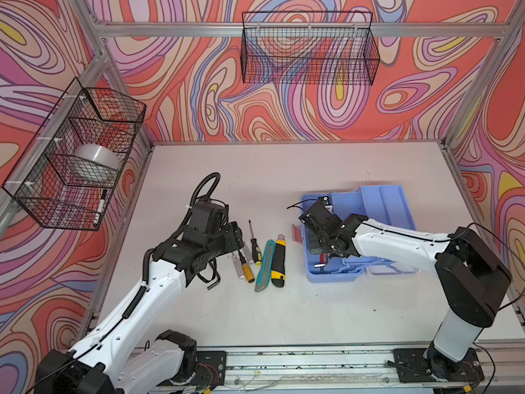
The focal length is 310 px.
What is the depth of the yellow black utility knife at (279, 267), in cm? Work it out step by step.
Real size: about 11.5 cm
Edge pixels: (279, 247), (279, 287)
Size in pixels = 287 - 247 = 40 px
Distance = focal length * real size / size in pixels = 310 * 11.5 / 40 = 89.1 cm
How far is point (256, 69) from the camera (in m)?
1.066
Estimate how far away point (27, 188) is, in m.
0.639
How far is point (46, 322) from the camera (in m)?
0.736
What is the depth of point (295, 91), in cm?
111.9
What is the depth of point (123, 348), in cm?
43.5
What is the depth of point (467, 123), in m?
1.174
